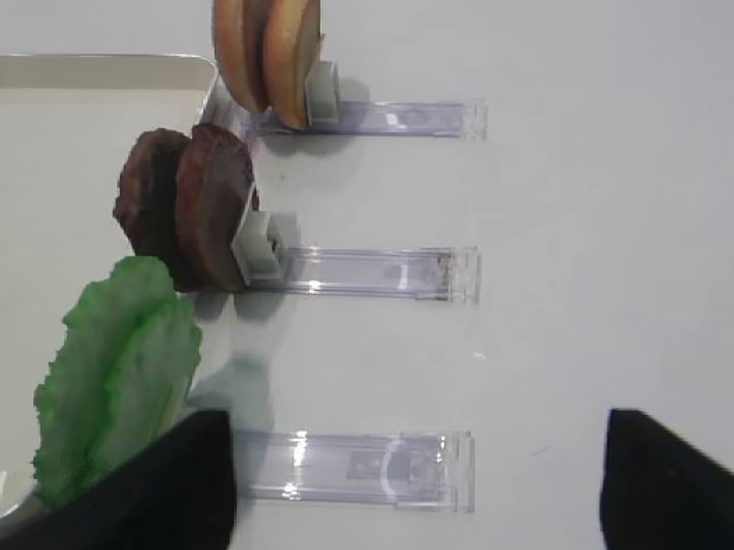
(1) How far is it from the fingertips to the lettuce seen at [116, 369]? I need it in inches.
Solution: I estimate 4.5 in.
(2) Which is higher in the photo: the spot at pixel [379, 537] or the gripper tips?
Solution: In the photo, the gripper tips appear higher than the spot at pixel [379, 537].
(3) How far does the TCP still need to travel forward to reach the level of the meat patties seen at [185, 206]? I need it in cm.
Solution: Approx. 14.6 cm.
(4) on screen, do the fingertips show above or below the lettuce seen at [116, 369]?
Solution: In the shot, the fingertips are below the lettuce seen at [116, 369].
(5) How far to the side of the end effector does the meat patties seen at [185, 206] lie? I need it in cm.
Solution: It's 8.5 cm to the left.
